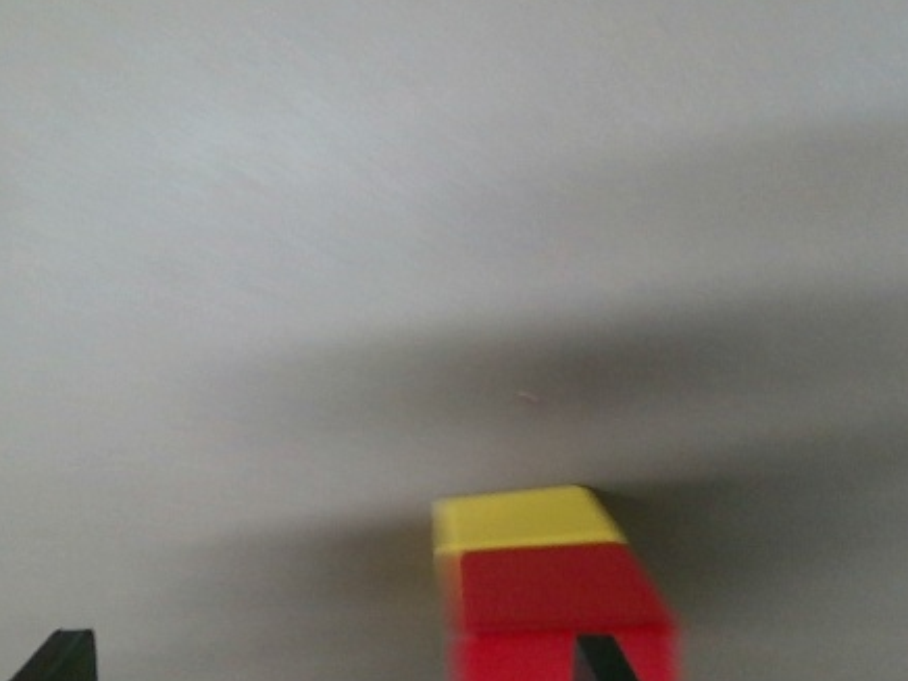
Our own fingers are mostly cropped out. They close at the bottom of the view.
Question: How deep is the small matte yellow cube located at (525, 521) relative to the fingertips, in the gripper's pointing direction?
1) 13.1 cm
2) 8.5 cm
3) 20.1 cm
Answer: 2)

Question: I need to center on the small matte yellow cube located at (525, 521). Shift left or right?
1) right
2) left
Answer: 1)

